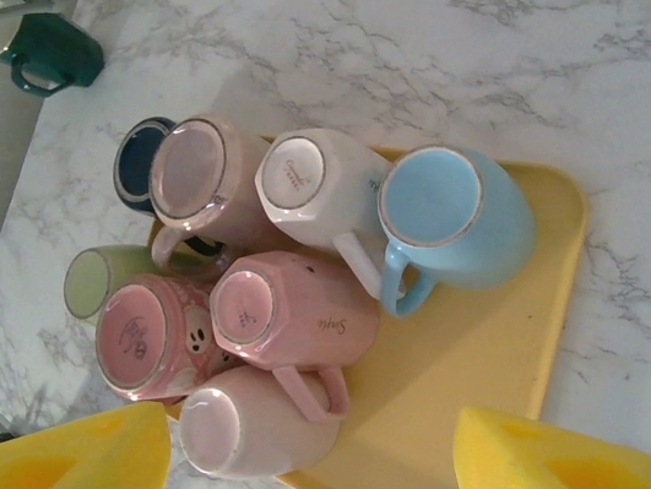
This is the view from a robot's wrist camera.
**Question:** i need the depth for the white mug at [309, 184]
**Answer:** 28.6 cm

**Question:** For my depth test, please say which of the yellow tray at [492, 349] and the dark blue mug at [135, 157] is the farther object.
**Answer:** the dark blue mug

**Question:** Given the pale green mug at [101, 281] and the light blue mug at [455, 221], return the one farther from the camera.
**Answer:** the pale green mug

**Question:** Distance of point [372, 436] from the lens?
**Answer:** 35.3 cm

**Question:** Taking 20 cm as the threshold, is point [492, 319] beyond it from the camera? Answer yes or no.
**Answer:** yes

